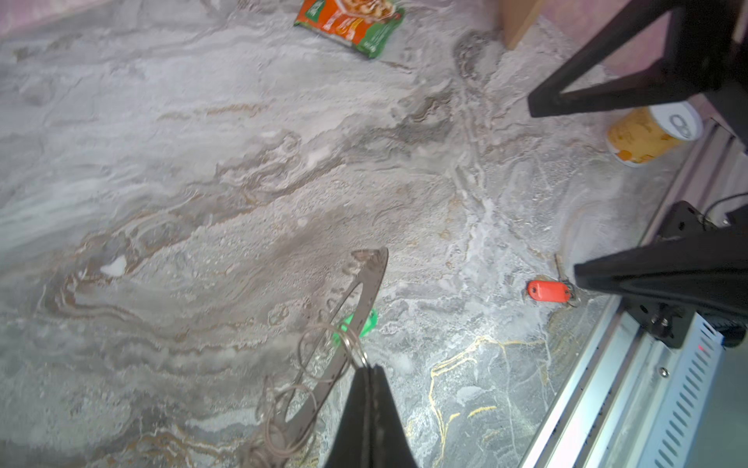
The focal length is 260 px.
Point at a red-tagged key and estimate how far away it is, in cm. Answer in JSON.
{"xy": [548, 291], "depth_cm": 30.2}
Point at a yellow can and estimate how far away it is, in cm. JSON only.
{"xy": [648, 133], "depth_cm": 35.0}
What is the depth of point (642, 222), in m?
0.360
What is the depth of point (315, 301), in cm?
26.6
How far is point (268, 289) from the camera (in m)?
0.264
